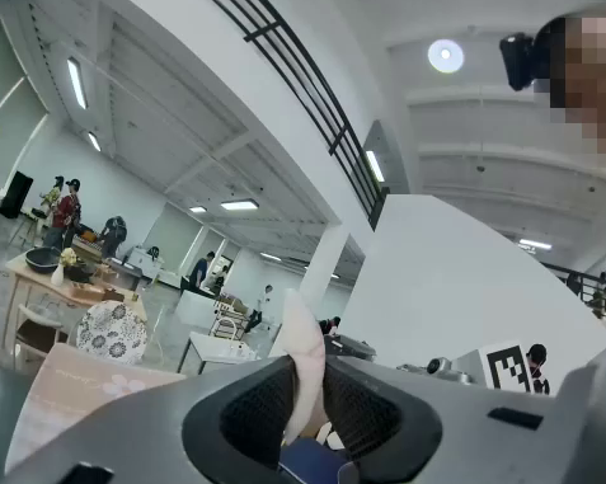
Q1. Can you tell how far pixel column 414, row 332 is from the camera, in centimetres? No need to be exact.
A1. 214 centimetres

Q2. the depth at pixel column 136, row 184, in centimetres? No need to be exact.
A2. 415 centimetres

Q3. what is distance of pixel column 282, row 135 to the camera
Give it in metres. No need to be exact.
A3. 1.56 metres

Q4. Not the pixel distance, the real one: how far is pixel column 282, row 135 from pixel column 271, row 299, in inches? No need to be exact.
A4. 187 inches

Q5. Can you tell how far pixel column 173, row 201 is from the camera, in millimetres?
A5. 4680 millimetres

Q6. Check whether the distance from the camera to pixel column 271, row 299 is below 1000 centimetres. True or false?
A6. true

